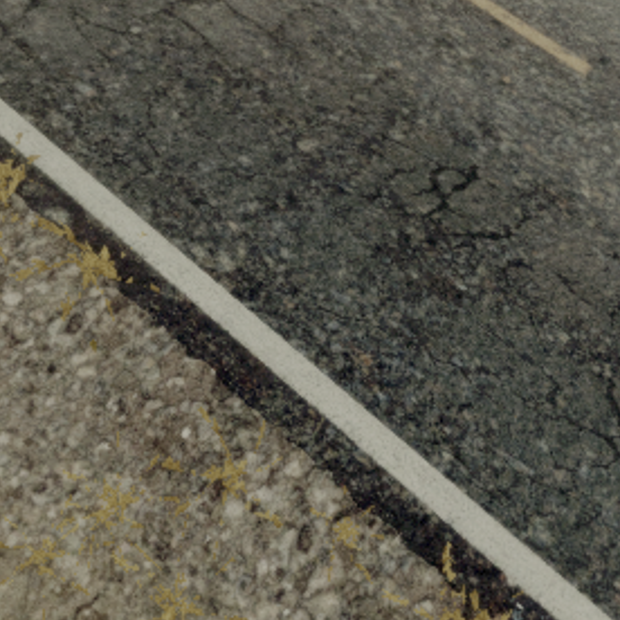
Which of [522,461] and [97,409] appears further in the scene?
[522,461]

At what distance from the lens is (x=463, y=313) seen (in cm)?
403

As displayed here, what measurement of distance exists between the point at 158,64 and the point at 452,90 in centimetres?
205

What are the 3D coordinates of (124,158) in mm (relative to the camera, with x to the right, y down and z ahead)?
(-1058, -873, 3972)

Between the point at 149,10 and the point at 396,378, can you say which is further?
the point at 149,10

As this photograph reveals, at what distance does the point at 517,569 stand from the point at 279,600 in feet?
3.55

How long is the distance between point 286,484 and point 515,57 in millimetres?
3724

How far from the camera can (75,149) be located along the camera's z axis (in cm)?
392

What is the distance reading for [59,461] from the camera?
3.26 metres

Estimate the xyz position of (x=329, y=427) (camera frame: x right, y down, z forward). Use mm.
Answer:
(85, 540, 3549)

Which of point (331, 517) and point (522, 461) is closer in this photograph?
point (331, 517)

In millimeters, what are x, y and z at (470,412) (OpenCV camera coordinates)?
(801, 489, 3752)

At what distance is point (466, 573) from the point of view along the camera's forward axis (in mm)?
3433

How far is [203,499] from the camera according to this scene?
3.35 m

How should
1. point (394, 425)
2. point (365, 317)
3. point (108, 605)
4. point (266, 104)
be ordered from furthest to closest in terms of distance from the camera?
point (266, 104), point (365, 317), point (394, 425), point (108, 605)

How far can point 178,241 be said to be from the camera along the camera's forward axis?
381 cm

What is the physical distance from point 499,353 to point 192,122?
221cm

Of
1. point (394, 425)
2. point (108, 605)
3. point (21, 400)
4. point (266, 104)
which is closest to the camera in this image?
point (108, 605)

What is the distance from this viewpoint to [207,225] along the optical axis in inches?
153

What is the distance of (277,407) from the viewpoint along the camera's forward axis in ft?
11.7

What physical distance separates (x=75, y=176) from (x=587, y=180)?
3.30 m

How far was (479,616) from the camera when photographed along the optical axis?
3.35 meters

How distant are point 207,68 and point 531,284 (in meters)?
2.40
